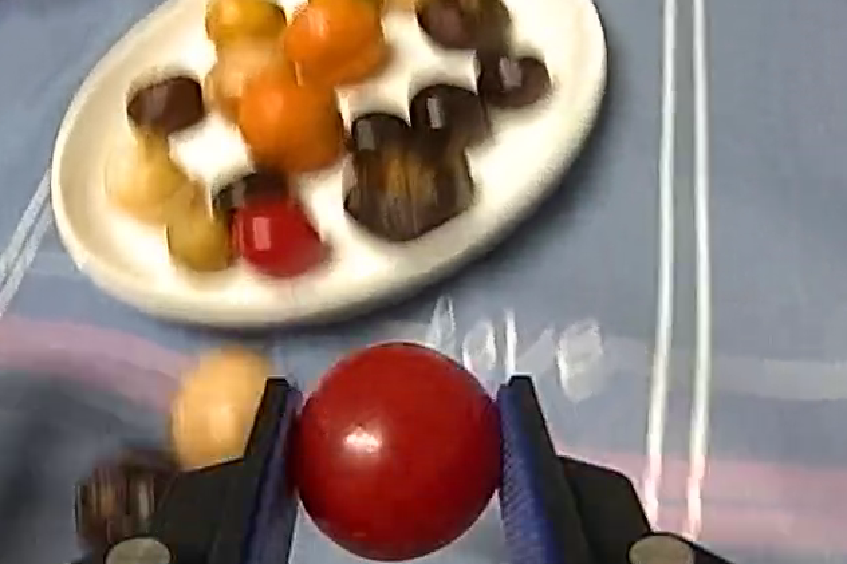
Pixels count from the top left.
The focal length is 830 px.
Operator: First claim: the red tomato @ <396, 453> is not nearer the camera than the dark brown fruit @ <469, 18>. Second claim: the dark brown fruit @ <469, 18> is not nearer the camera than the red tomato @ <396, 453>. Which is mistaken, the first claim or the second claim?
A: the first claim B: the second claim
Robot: A: the first claim
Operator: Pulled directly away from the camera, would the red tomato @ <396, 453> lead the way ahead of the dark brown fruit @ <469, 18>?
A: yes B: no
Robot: B: no
